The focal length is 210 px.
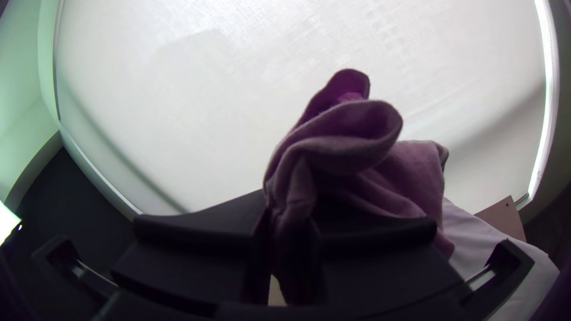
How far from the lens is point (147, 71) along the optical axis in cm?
36.5

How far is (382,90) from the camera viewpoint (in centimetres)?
30.9

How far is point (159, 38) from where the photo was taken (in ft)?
1.031

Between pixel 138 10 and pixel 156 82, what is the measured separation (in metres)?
0.174

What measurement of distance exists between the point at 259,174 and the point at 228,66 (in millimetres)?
267

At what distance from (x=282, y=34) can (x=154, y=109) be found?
362 millimetres

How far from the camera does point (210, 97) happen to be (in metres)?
0.381

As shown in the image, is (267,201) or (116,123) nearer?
(267,201)

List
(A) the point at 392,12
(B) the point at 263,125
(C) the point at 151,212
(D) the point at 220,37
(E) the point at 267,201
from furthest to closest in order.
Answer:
(C) the point at 151,212
(B) the point at 263,125
(D) the point at 220,37
(A) the point at 392,12
(E) the point at 267,201

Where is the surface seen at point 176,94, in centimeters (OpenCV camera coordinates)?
(-23.6, -9.1, 39.1)

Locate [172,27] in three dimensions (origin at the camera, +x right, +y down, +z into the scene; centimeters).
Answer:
(-21.0, -20.2, 29.8)

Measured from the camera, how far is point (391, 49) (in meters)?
0.265

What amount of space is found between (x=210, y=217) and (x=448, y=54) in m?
0.380

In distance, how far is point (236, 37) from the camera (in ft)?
0.980

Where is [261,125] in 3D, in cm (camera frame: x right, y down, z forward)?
(-4.8, -2.1, 39.9)

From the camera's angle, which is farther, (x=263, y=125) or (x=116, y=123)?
(x=116, y=123)

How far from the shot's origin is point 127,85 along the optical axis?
40.2cm

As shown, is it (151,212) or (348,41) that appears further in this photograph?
(151,212)

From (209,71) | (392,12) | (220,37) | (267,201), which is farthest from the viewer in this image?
(209,71)

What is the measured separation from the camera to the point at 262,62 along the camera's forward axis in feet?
1.052

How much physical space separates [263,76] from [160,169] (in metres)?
0.509

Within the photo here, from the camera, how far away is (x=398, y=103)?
315mm

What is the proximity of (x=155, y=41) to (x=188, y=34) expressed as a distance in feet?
0.295
